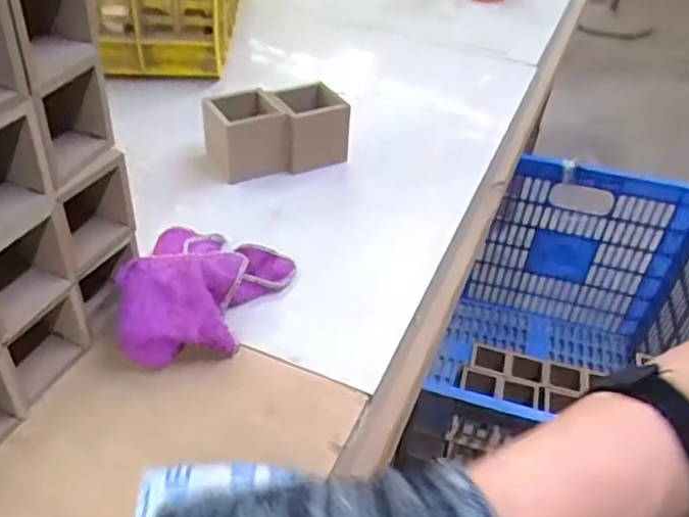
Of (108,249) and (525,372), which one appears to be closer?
(108,249)

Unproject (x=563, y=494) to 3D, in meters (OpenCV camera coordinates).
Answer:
(0.088, 0.094, 0.256)

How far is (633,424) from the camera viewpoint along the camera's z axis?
0.274 metres

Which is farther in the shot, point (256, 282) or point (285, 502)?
point (256, 282)

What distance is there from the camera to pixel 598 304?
141.7 centimetres

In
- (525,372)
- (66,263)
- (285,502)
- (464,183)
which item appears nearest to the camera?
(285,502)

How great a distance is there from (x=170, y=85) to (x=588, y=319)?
1081 millimetres

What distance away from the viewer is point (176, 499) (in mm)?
272

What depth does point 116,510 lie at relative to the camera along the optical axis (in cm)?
33.9

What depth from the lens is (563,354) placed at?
1421 millimetres

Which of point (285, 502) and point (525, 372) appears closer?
point (285, 502)

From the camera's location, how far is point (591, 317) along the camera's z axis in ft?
4.713

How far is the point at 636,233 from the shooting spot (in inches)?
51.23

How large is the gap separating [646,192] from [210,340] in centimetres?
107.1

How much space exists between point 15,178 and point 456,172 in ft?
3.408

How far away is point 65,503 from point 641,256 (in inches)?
49.61

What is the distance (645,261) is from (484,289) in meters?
0.338

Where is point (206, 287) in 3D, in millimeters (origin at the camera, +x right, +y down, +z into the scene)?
(-93, 20, 422)

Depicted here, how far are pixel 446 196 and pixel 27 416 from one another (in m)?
1.092

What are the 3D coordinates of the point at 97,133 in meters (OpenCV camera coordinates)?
(-0.156, -0.079, 0.393)

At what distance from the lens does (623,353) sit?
4.740 ft

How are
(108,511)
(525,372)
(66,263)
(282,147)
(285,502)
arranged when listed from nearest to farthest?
(285,502)
(108,511)
(66,263)
(282,147)
(525,372)

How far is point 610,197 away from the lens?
1.258 meters
